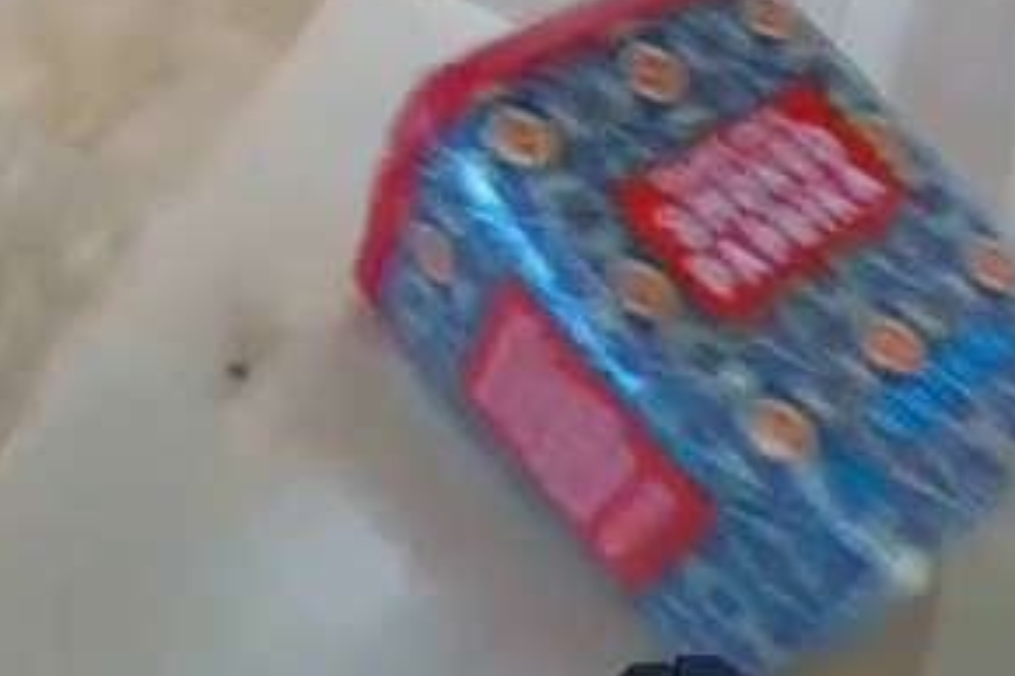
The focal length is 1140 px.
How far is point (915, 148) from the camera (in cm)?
15.2
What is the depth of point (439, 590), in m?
0.16
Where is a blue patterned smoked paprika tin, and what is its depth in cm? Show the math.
Pixel: (684, 267)
Edge pixels: (486, 47), (932, 550)
Span in the image = √((932 - 486)² + (550 - 47)²) = 672 px
Actual span ≈ 7.8 cm
Depth = focal length × actual span / span in the image = 1140 × 7.8 / 672 = 13.2 cm
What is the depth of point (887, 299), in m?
0.14
